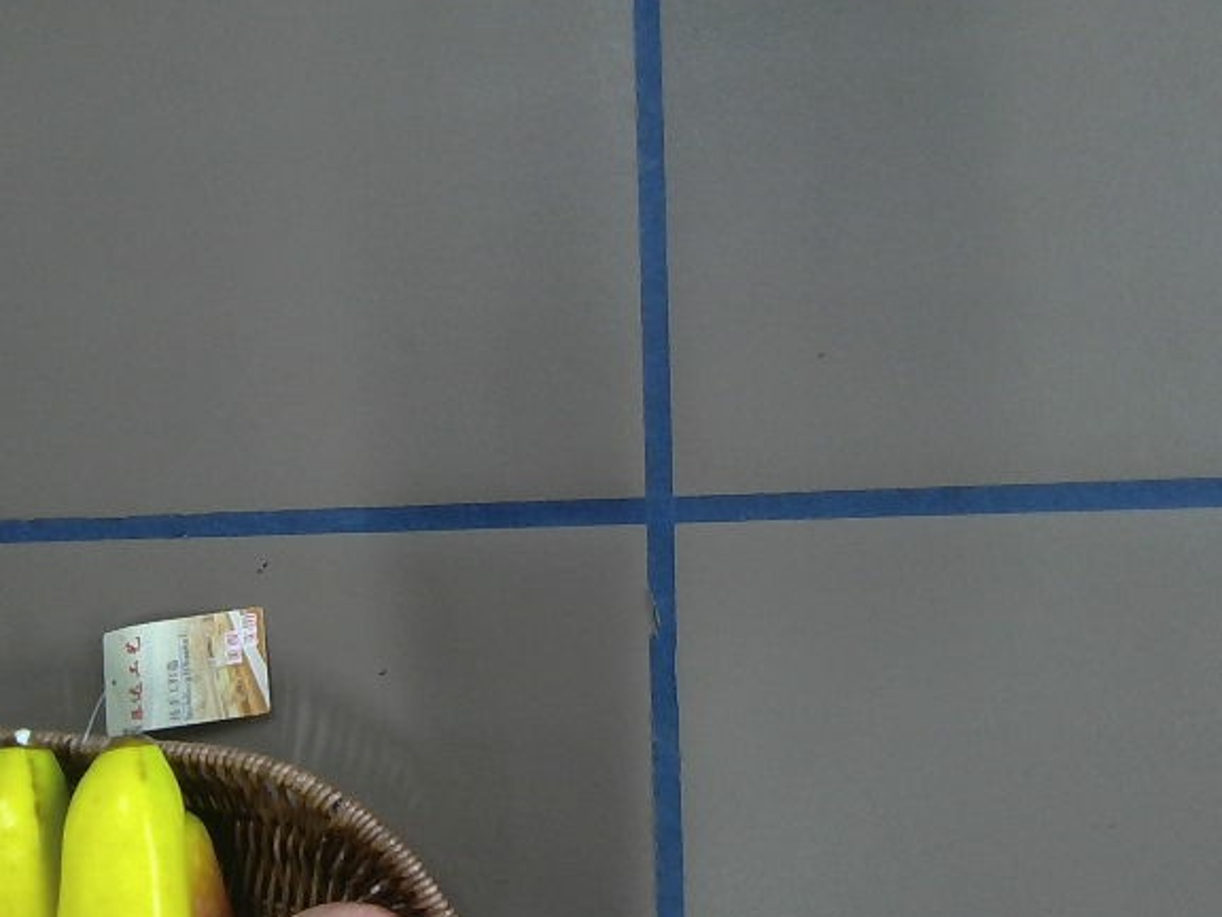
the paper tag @ (187, 671) width	42 millimeters
